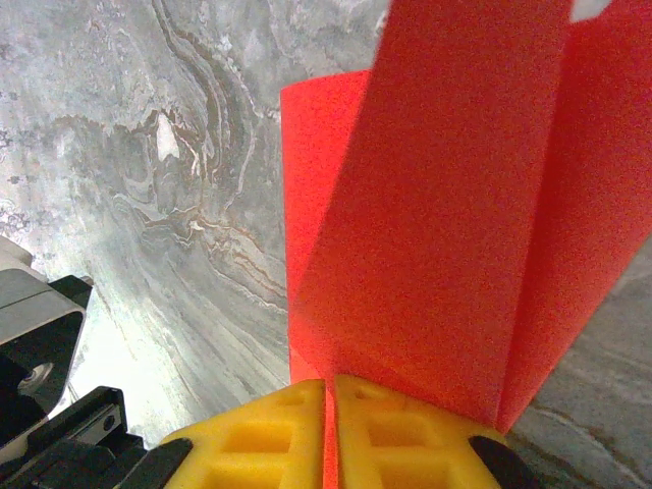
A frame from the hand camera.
| real distance the spot at pixel x=329, y=94 to the spot at pixel x=77, y=430 (mm) | 151 |
| the spot at pixel x=301, y=386 to the spot at pixel x=497, y=377 straight line (mm) | 40 |
| extra depth of the spot at pixel x=212, y=142 over the spot at pixel x=301, y=386 (mm) | 42 |
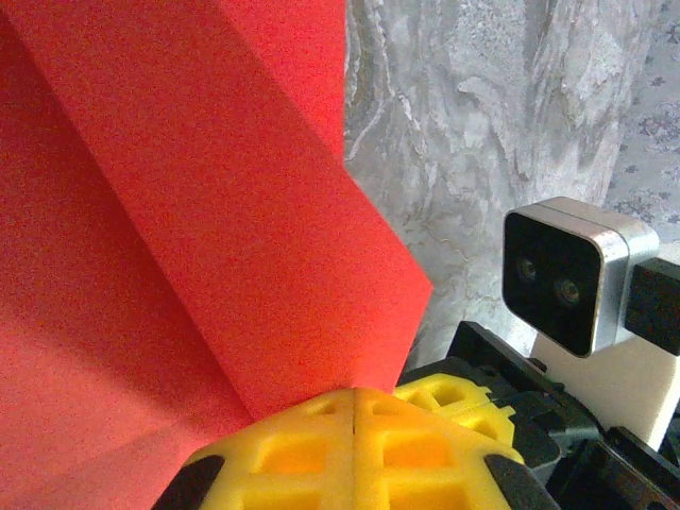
| real distance the spot at pixel x=402, y=88 to the spot at pixel x=618, y=468 (mm) | 134 |
| the spot at pixel x=590, y=220 to the spot at pixel x=521, y=309 straight line (mm) | 41 |
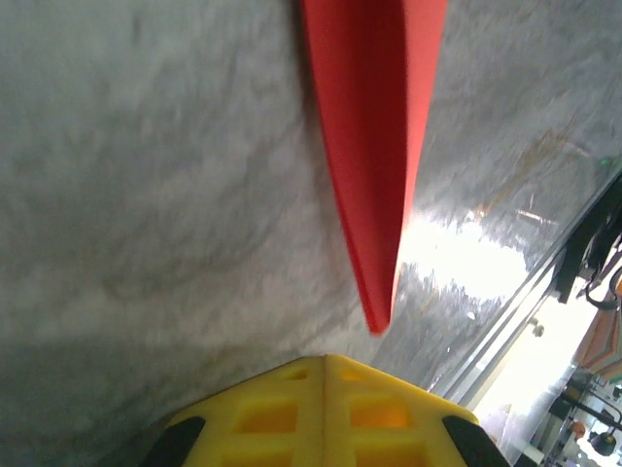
| real distance the spot at pixel x=70, y=125 to the spot at pixel x=493, y=169 (mm) | 116 |
| the spot at pixel x=532, y=103 to the spot at pixel x=73, y=371 straight line (mm) | 139 |
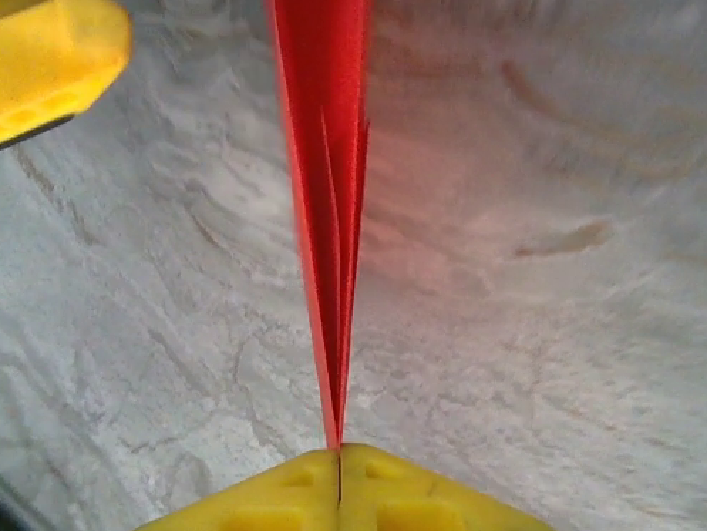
| real distance the spot at pixel x=121, y=422 to the spot at pixel x=458, y=303 (mm) | 187 |
| the spot at pixel x=206, y=311 to the spot at pixel x=57, y=161 straight line (mm) | 143 |
